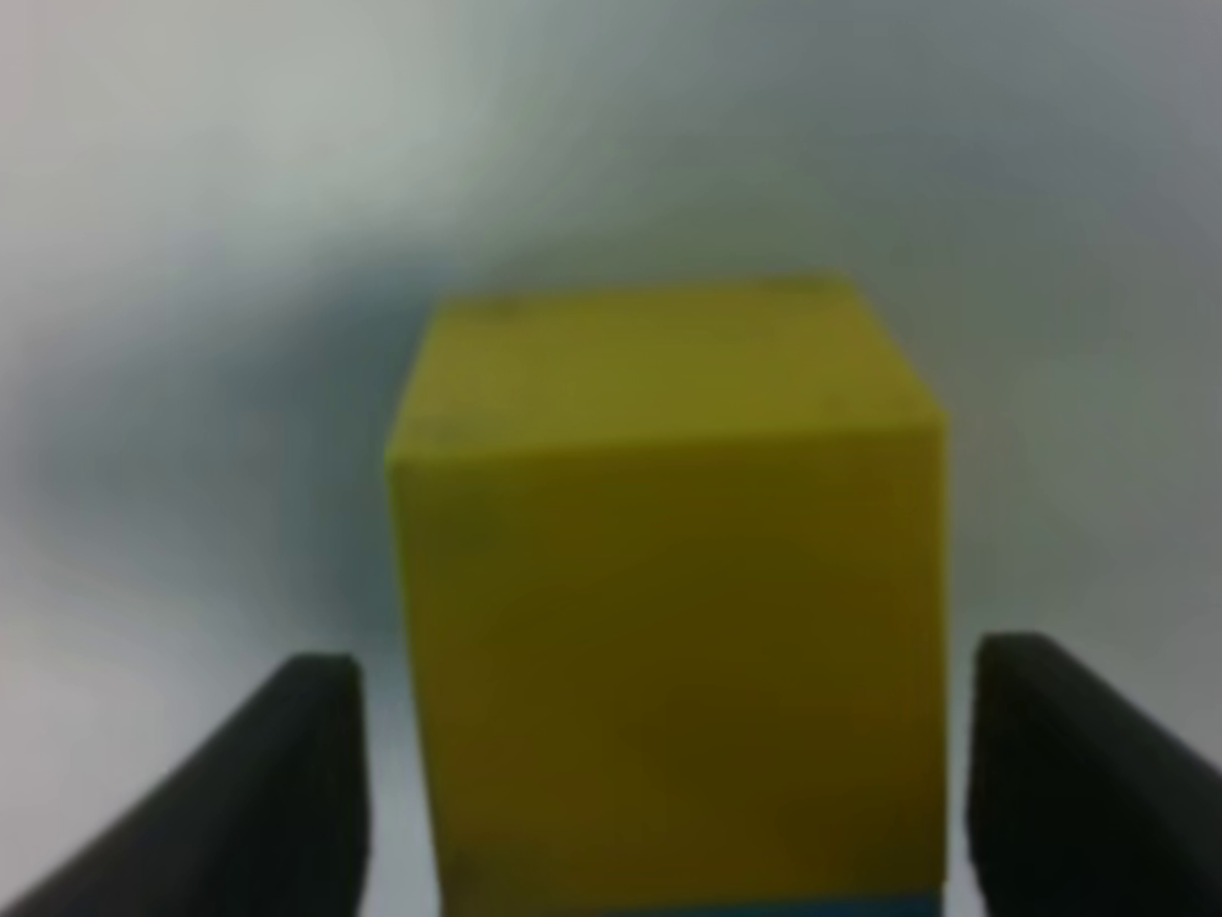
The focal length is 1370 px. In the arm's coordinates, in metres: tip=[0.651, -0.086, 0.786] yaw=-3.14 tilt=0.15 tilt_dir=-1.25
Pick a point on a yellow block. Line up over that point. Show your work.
Yellow block: pixel (667, 556)
Spot straight below the gripper: (634, 719)
Error right in the image ≈ 0.002 m
Error up in the image ≈ 0.021 m
Image right, in the arm's axes = (cos(yaw), sin(yaw)) = (cos(-3.14), sin(-3.14)) = (-1.000, -0.002)
Image up, in the arm's axes = (-sin(yaw), cos(yaw)) = (0.002, -1.000)
Move = error right × image right + error up × image up = 0.002 × (-1.000, -0.002) + 0.021 × (0.002, -1.000) = (-0.002, -0.021) m
Target = tip + move = (0.651, -0.086) + (-0.002, -0.021) = (0.649, -0.107) m
Length of the move = √((-0.002)² + (-0.021)²) = 0.021 m
Lined up before the move (within 0.02 m)? 0.021 ≥ 0.02, so no
